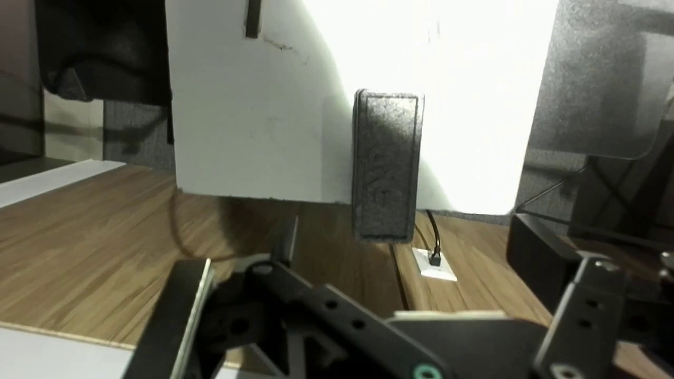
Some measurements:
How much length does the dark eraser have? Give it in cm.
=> 12.5
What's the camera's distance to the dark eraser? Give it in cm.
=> 31.0
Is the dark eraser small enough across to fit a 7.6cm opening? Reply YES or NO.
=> YES
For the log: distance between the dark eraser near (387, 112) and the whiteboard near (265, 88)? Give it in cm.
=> 10.3
